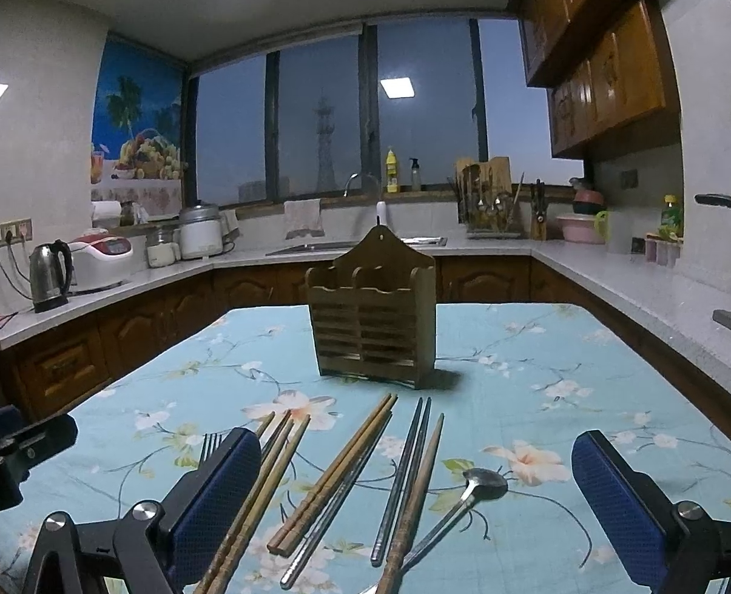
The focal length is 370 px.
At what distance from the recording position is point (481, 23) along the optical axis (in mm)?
1787

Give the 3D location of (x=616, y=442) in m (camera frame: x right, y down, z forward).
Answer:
(0.217, 0.127, 0.256)

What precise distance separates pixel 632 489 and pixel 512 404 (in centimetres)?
31.3

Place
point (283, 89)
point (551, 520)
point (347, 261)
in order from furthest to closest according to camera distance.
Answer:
point (283, 89) > point (347, 261) > point (551, 520)

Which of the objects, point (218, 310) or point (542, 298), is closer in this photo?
point (542, 298)

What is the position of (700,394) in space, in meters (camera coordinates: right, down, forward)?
(0.388, 0.108, 0.295)

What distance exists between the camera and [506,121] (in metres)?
1.89

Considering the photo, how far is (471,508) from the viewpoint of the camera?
223 mm

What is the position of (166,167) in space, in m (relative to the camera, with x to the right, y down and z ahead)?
(-1.358, -0.876, 2.160)

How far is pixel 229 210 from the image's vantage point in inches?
86.47

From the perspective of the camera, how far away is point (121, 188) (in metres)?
1.78

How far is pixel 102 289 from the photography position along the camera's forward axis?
1.20m

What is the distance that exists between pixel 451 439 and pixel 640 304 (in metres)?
0.42

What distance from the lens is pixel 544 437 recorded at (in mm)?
290

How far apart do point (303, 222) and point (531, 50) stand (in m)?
1.58

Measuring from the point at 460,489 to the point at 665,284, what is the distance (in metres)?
0.70

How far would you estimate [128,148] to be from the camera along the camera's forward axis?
70.36 inches

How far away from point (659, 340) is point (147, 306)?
5.014ft

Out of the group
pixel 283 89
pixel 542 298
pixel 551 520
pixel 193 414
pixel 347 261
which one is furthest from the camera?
pixel 283 89

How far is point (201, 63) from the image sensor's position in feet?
7.12

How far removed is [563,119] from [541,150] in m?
0.35

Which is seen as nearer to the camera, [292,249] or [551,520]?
[551,520]

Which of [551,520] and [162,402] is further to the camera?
[162,402]
